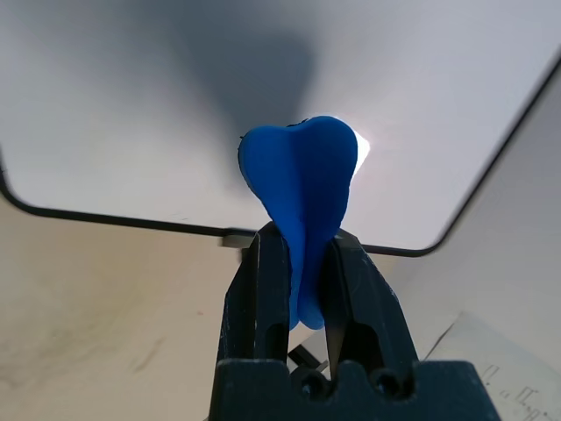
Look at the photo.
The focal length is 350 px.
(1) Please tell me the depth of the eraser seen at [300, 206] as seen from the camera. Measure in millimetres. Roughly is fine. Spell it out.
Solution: One hundred five millimetres.
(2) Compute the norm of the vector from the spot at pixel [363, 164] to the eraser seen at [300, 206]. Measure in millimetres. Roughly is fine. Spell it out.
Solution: Sixty-one millimetres.
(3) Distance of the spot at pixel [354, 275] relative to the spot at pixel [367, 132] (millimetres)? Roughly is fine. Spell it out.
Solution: Seventy-five millimetres.
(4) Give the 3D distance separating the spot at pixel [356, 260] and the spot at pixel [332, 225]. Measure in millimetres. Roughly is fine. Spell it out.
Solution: Fourteen millimetres.
